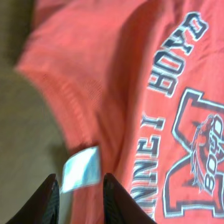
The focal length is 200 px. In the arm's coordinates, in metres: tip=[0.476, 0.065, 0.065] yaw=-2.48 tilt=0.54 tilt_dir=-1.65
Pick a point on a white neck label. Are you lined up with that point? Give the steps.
White neck label: pixel (81, 168)
Going straight down, the gripper lands at: (47, 147)
Offset right in the picture ~ 0.026 m
Offset up in the picture ~ -0.018 m
Picture right, in the arm's axes = (cos(yaw), sin(yaw)) = (cos(-2.48), sin(-2.48)) = (-0.789, -0.614)
Picture up, in the arm's axes = (-sin(yaw), cos(yaw)) = (0.614, -0.789)
Move = offset right * picture right + offset up * picture up = 0.026 * (-0.789, -0.614) + (-0.018) * (0.614, -0.789) = (-0.032, -0.002) m
Goal = tip + move = (0.476, 0.065) + (-0.032, -0.002) = (0.444, 0.063) m
Distance to move = sqrt((-0.032)**2 + (-0.002)**2) = 0.032 m
Lined up (within 0.02 m)? 0.032 >= 0.02, so no
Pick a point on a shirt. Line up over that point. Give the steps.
Shirt: pixel (119, 69)
Going straight down, the gripper lands at: (47, 147)
Offset right in the picture ~ 0.063 m
Offset up in the picture ~ 0.066 m
Picture right, in the arm's axes = (cos(yaw), sin(yaw)) = (cos(-2.48), sin(-2.48)) = (-0.789, -0.614)
Picture up, in the arm's axes = (-sin(yaw), cos(yaw)) = (0.614, -0.789)
Move = offset right * picture right + offset up * picture up = 0.063 * (-0.789, -0.614) + 0.066 * (0.614, -0.789) = (-0.009, -0.091) m
Goal = tip + move = (0.476, 0.065) + (-0.009, -0.091) = (0.467, -0.026) m
Distance to move = sqrt((-0.009)**2 + (-0.091)**2) = 0.091 m
Lined up before the move (within 0.02 m)? 0.091 >= 0.02, so no
